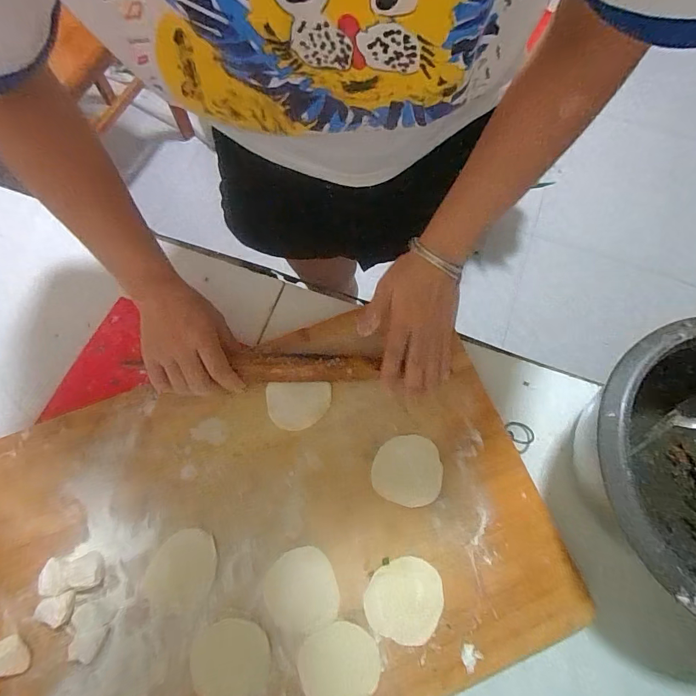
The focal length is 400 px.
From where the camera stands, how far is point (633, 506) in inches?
12.04

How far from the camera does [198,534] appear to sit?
387mm

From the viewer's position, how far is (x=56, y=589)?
0.36 m

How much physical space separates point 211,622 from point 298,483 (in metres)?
0.14

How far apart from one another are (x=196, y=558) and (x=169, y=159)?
1451 mm

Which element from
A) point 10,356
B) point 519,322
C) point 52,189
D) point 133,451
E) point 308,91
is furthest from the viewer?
point 519,322

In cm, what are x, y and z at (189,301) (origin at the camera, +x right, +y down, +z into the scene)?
(-15.7, -4.6, 39.5)

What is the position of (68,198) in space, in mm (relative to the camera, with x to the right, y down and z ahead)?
(-250, -133, 356)

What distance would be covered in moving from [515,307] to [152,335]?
1128mm

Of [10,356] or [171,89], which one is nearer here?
[171,89]

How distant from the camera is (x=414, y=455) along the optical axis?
0.41 m

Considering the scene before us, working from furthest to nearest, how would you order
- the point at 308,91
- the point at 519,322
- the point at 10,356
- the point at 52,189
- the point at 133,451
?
the point at 519,322
the point at 10,356
the point at 133,451
the point at 52,189
the point at 308,91

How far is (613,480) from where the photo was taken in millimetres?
320

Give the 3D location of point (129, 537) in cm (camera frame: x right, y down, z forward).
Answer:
(-21.2, 18.4, 38.6)

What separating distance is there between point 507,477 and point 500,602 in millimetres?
112

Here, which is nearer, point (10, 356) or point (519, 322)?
point (10, 356)

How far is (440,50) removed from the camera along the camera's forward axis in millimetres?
217

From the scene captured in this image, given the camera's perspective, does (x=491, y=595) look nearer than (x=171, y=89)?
No

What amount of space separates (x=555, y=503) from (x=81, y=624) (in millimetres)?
471

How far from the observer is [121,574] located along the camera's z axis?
0.38m

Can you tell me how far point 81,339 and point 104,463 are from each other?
0.17 meters

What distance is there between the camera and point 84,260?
52.2 cm

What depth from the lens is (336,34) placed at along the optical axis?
22.4 cm
